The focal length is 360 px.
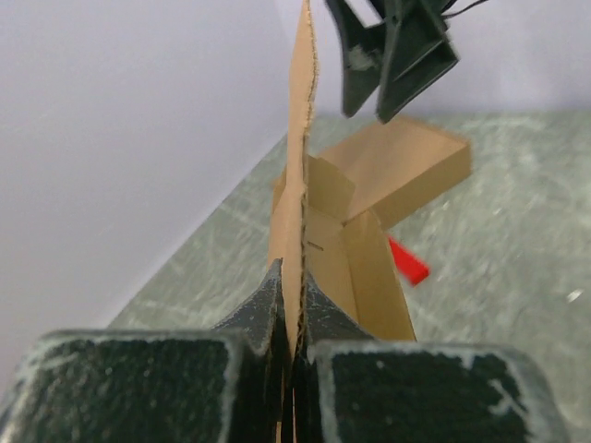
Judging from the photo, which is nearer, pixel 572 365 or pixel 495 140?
pixel 572 365

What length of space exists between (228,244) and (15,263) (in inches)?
11.92

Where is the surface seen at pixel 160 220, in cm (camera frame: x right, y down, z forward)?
(-24.4, -0.7, 65.4)

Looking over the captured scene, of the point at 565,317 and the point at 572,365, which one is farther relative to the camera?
the point at 565,317

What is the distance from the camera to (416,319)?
411 millimetres

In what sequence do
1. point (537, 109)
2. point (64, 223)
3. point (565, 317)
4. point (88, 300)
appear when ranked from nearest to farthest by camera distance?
point (565, 317) < point (64, 223) < point (88, 300) < point (537, 109)

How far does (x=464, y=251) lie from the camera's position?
1.496 ft

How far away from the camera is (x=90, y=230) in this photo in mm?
559

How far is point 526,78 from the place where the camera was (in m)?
0.624

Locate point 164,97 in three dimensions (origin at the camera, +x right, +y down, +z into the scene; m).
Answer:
(-0.225, -0.219, 0.623)

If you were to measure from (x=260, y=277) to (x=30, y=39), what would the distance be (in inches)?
17.29

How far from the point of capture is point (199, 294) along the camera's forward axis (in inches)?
22.10

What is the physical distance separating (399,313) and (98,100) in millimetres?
522

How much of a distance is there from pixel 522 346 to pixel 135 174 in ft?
1.928

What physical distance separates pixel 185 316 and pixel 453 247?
15.40 inches

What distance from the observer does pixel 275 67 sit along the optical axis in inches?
32.42

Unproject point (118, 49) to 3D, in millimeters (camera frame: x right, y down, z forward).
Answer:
(-270, -268, 548)

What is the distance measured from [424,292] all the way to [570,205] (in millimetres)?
220

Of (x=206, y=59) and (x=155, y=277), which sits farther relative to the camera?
(x=206, y=59)

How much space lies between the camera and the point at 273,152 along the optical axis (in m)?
0.820

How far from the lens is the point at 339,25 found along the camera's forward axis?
365 millimetres

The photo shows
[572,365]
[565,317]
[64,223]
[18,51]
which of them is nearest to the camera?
[572,365]

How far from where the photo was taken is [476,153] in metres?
0.584
